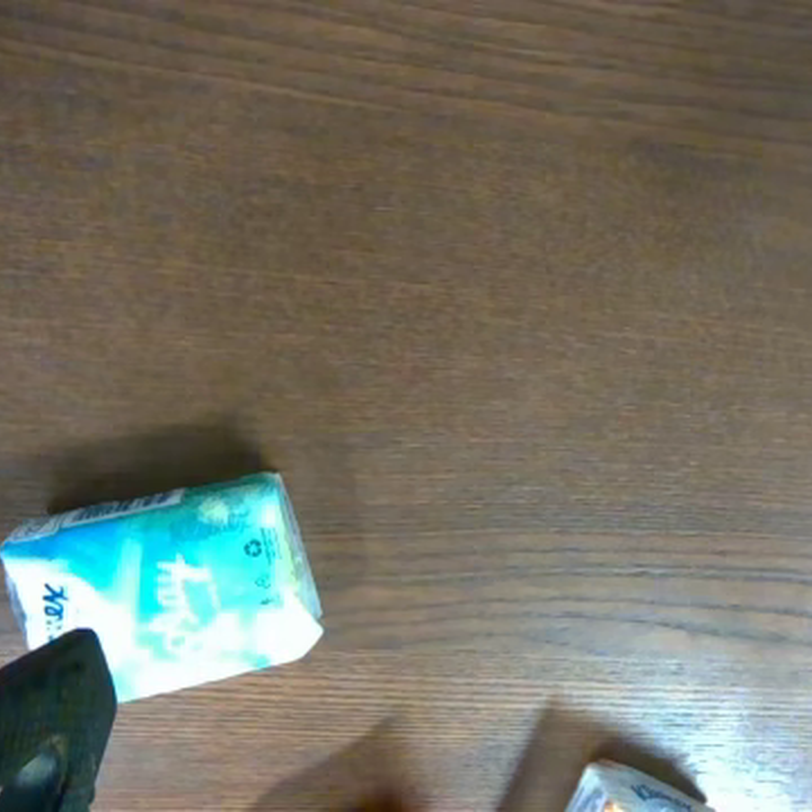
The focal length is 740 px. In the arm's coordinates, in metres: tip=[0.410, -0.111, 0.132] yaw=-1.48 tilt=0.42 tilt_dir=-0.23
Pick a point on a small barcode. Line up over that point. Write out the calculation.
Small barcode: pixel (116, 508)
Spot straight below the gripper: (413, 487)
Offset right in the picture ≈ -0.083 m
Offset up in the picture ≈ -0.001 m
Picture right, in the arm's axes = (cos(yaw), sin(yaw)) = (cos(-1.48), sin(-1.48)) = (0.091, -0.996)
Picture up, in the arm's axes = (-sin(yaw), cos(yaw)) = (0.996, 0.091)
Move = offset right · picture right + offset up · picture up = -0.083 · (0.091, -0.996) + (-0.001) · (0.996, 0.091) = (-0.009, 0.083) m
New position = tip + move = (0.410, -0.111) + (-0.009, 0.083) = (0.401, -0.028) m
Distance to move = √((-0.009)² + 0.083²) = 0.083 m
Lined up before the move (within 0.02 m)? 0.083 ≥ 0.02, so no
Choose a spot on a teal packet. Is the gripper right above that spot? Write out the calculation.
Teal packet: pixel (170, 571)
Spot straight below the gripper: (413, 487)
Offset right in the picture ≈ -0.067 m
Offset up in the picture ≈ -0.017 m
Picture right, in the arm's axes = (cos(yaw), sin(yaw)) = (cos(-1.48), sin(-1.48)) = (0.091, -0.996)
Picture up, in the arm's axes = (-sin(yaw), cos(yaw)) = (0.996, 0.091)
Move = offset right · picture right + offset up · picture up = -0.067 · (0.091, -0.996) + (-0.017) · (0.996, 0.091) = (-0.023, 0.065) m
New position = tip + move = (0.410, -0.111) + (-0.023, 0.065) = (0.387, -0.046) m
Distance to move = √((-0.023)² + 0.065²) = 0.069 m
Lined up (within 0.02 m)? 0.069 ≥ 0.02, so no
